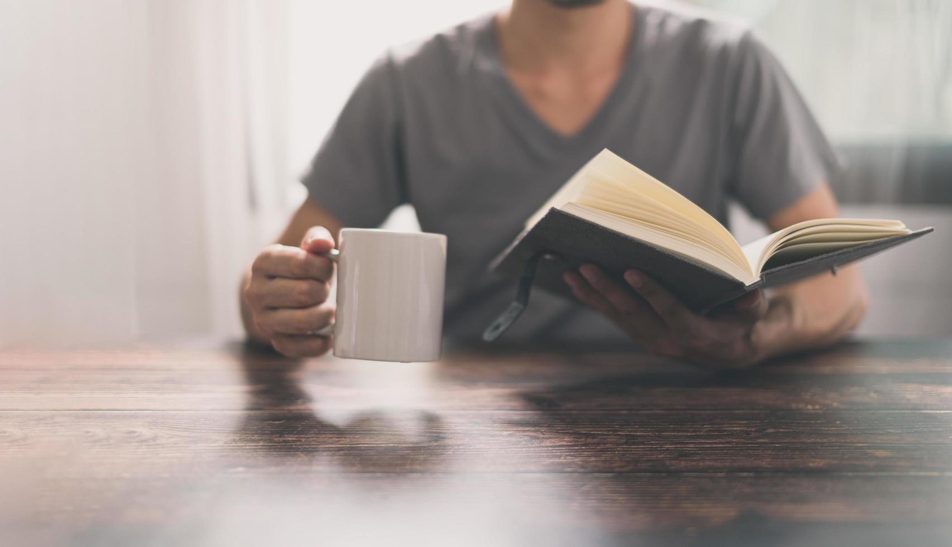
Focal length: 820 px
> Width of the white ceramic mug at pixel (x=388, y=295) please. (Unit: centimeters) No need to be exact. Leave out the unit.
8
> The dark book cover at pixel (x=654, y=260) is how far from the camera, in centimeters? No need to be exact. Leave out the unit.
55
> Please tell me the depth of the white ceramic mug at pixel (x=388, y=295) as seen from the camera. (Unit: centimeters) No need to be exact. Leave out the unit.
60
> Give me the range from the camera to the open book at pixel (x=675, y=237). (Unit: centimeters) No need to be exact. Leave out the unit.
54
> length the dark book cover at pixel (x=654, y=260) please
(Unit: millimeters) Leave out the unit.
298
